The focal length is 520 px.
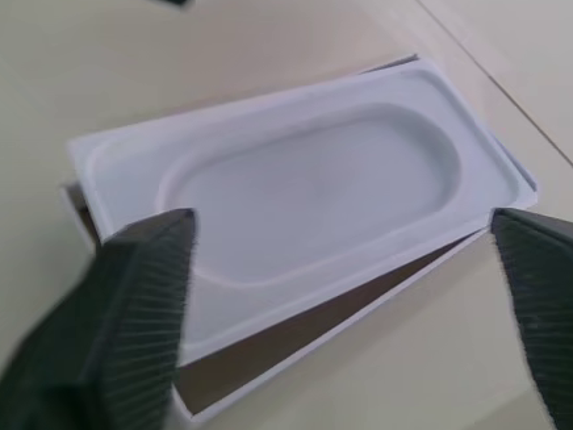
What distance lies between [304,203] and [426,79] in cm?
9.4

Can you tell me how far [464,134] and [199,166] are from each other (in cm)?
11.8

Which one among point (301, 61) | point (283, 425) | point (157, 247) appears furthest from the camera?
point (301, 61)

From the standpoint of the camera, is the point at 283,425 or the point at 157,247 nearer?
the point at 157,247

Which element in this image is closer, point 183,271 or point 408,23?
point 183,271

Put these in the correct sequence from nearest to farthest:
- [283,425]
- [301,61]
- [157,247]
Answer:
[157,247]
[283,425]
[301,61]

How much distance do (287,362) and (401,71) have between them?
0.468ft

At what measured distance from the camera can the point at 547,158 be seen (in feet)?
0.874

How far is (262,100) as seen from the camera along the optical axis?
0.207m

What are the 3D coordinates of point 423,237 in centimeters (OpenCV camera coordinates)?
(5.1, 0.8, 19.1)

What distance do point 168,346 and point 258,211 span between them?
0.364 feet

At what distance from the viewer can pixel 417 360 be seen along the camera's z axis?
0.189m

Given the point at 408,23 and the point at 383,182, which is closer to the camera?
the point at 383,182

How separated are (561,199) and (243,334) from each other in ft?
0.599

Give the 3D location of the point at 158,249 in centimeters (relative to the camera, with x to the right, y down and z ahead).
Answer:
(-2.0, 0.5, 8.0)

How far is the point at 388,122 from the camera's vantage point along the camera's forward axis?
229 millimetres

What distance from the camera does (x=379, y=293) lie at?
191mm

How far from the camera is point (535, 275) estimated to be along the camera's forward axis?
0.271 feet

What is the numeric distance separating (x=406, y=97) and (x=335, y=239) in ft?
0.261

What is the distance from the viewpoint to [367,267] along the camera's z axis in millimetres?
178

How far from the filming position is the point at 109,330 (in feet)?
0.206

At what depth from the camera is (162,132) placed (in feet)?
0.600

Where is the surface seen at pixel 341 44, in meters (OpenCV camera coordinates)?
(0.030, -0.093, 0.279)
